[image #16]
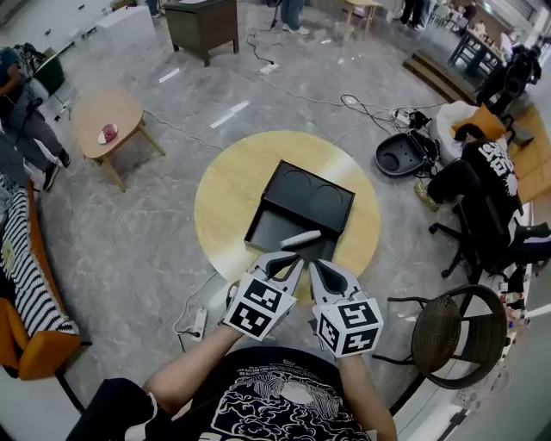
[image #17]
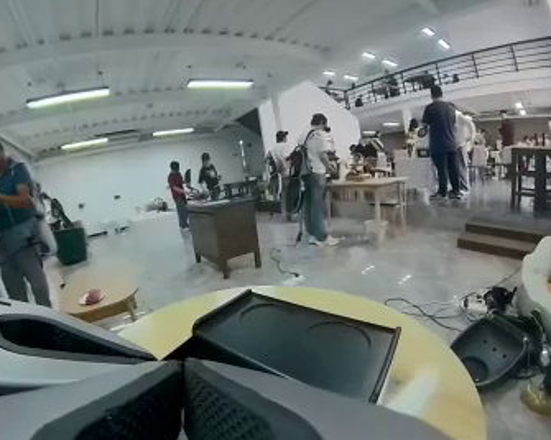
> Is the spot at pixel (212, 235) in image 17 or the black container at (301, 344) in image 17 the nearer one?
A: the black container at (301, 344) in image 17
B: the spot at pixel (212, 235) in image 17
A: the black container at (301, 344) in image 17
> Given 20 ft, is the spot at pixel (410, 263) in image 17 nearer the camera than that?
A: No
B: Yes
B: Yes
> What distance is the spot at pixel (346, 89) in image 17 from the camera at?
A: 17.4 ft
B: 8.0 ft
A: 17.4 ft
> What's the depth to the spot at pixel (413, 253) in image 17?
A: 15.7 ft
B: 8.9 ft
B: 8.9 ft
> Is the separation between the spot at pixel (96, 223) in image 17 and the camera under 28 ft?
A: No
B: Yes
B: Yes
